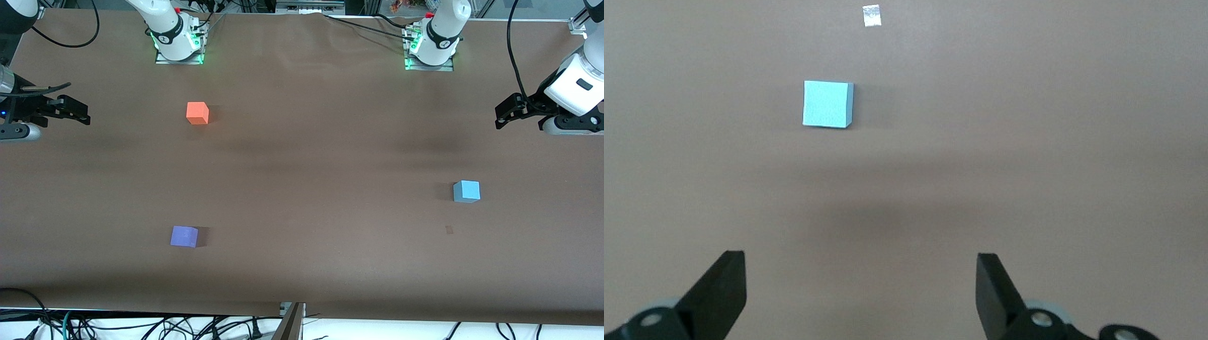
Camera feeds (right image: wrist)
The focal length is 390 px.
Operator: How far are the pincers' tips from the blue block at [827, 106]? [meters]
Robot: 0.380 meters
